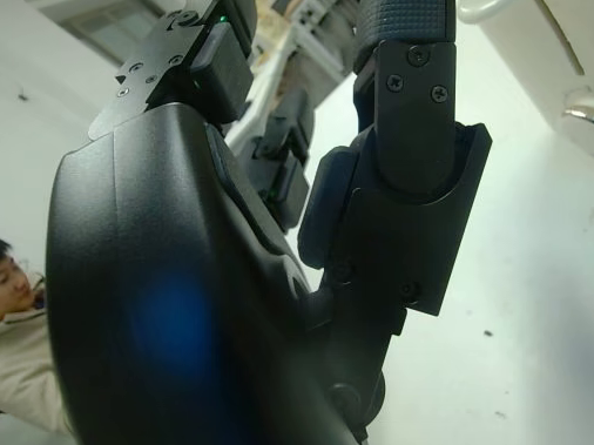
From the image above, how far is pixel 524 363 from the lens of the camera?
0.550ft

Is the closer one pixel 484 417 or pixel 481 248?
pixel 484 417

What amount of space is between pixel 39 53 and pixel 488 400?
3.429m

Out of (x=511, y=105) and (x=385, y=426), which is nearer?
(x=385, y=426)

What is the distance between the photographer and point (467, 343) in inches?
7.74

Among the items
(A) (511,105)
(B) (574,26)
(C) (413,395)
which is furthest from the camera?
(A) (511,105)

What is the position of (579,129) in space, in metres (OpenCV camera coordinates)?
(0.130, -0.043, 0.151)

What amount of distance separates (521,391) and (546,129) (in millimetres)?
170

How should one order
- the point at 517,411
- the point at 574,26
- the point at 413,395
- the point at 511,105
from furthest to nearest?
1. the point at 511,105
2. the point at 413,395
3. the point at 517,411
4. the point at 574,26

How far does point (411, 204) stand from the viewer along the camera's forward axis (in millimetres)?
71

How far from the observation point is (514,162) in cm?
23.4

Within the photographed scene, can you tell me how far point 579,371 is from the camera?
148 millimetres

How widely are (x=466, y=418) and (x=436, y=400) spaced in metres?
0.020

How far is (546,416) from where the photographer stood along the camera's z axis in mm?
150

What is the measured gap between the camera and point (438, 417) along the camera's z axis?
0.621 ft

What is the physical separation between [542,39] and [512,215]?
112mm

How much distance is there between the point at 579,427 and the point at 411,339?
0.099 meters

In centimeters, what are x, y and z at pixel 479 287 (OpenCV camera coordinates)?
(11.0, 3.9, 20.8)

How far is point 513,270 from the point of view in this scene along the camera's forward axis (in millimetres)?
196

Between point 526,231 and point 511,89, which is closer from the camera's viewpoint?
point 526,231

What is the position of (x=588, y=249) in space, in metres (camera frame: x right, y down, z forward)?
(0.147, 0.014, 0.168)

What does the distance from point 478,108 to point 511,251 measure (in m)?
0.157

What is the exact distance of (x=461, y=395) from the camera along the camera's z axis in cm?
18.5
